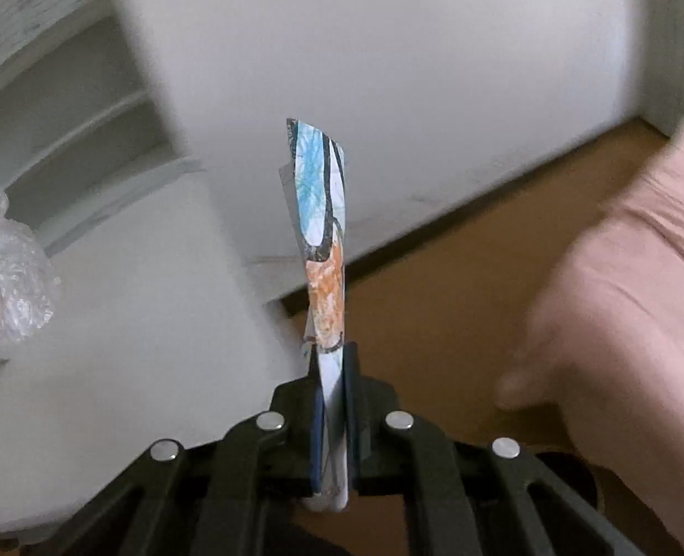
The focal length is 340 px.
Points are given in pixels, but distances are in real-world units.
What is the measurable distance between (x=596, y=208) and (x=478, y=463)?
1501 mm

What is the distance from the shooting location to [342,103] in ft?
2.327

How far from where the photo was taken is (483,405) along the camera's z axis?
740mm

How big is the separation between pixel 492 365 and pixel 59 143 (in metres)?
1.035

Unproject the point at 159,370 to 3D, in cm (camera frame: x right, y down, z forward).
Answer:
(-12.6, 6.5, 20.4)

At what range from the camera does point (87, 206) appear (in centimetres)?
44.1

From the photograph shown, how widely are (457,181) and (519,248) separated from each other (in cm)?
31.0

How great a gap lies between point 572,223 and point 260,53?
1193 millimetres

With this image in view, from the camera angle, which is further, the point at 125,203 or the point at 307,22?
the point at 307,22

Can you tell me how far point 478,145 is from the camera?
991mm

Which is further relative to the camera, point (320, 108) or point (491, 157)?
point (491, 157)

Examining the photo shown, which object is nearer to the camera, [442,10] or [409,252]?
[442,10]

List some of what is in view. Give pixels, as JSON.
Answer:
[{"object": "drawing", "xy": [324, 221]}]

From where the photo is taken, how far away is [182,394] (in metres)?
0.189

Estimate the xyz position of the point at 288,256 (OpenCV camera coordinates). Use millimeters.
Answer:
(-141, -57, 895)

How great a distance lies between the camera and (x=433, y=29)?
0.678m

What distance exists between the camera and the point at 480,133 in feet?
3.161

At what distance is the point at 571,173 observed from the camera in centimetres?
126.5
